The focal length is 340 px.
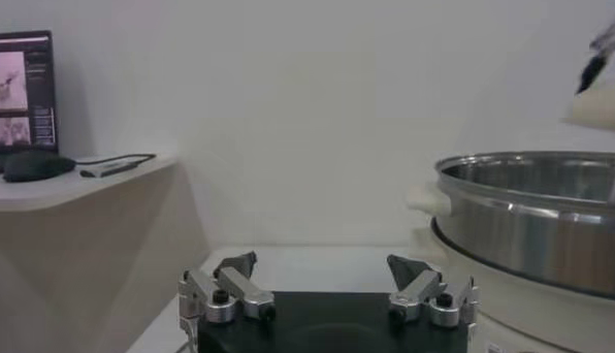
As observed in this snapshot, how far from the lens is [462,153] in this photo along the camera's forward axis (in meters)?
0.66

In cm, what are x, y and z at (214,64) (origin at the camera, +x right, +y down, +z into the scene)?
(-18.7, -22.4, 68.2)

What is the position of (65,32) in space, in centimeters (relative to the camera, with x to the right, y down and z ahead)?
(-50.4, -29.9, 70.5)

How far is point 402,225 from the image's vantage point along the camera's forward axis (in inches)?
27.69

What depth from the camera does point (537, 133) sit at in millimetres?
635

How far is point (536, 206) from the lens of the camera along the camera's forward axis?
0.873 ft

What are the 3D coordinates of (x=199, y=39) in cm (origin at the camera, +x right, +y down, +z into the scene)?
(-21.5, -27.2, 67.6)

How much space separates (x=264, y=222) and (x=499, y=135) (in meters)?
0.51

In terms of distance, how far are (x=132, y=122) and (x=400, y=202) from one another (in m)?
0.59

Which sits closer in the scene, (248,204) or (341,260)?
(341,260)

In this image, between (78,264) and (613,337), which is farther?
(78,264)

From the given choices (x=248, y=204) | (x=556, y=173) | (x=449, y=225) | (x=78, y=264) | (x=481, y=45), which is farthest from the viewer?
(x=78, y=264)

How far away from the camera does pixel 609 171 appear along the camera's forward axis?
0.42 metres

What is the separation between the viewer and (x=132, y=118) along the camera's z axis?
72.3 centimetres

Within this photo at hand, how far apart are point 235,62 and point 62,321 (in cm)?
78.4

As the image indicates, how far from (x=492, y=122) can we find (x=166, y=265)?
0.76 meters

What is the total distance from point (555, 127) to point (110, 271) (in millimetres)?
1005

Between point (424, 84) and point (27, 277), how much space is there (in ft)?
3.38

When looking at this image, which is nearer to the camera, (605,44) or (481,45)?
(605,44)

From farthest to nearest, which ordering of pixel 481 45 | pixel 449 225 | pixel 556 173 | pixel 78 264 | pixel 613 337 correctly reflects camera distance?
pixel 78 264 > pixel 481 45 > pixel 556 173 > pixel 449 225 > pixel 613 337

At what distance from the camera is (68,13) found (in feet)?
2.29

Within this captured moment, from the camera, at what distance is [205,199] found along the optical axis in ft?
2.43

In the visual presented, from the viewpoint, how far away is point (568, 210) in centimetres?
25.3
